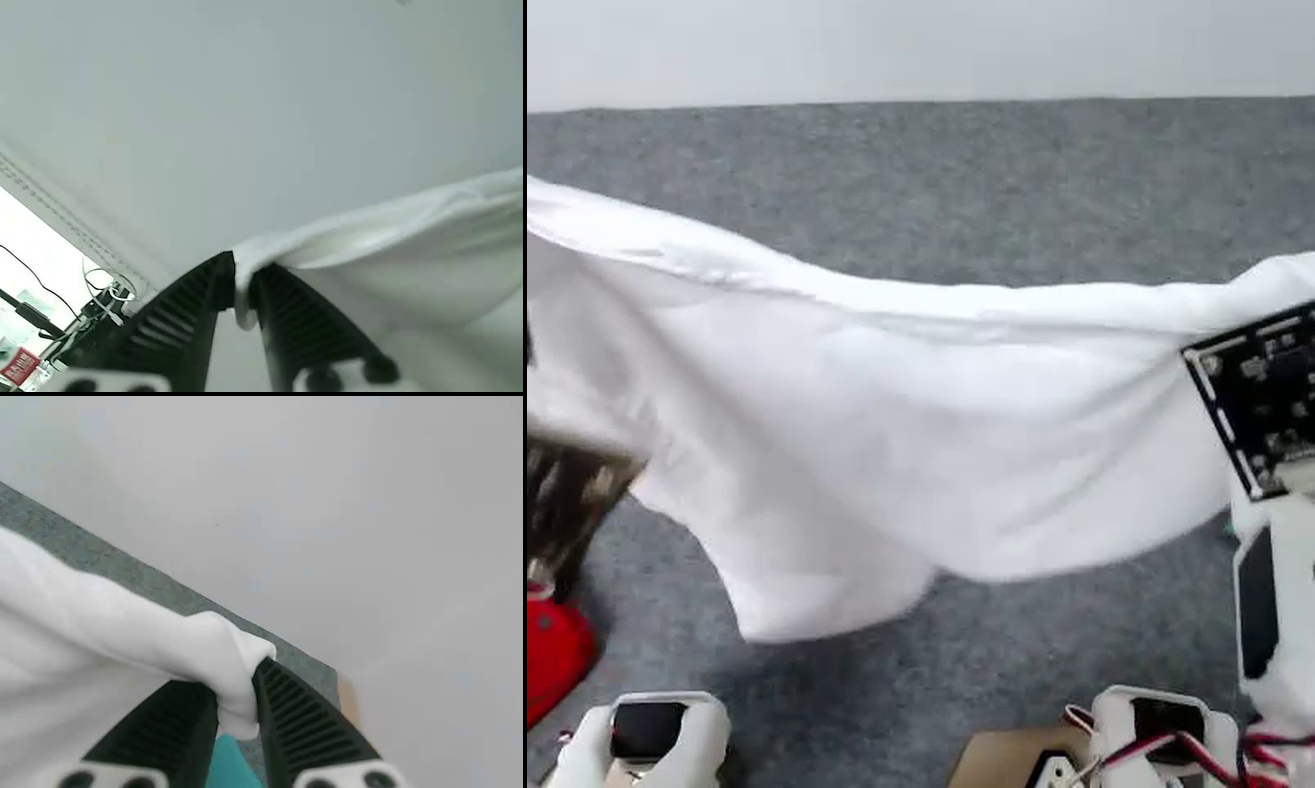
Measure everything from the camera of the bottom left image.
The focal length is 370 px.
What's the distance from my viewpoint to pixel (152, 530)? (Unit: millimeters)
561 mm.
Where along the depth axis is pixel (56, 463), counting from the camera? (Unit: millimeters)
It's about 493 mm away.
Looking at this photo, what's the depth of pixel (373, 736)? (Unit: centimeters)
Depth: 69.0 cm.
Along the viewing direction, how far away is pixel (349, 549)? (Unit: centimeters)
Looks like 58.1 cm.
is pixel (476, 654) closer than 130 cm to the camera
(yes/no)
yes
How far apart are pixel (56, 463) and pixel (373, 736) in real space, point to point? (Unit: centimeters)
I get 68.0 cm.
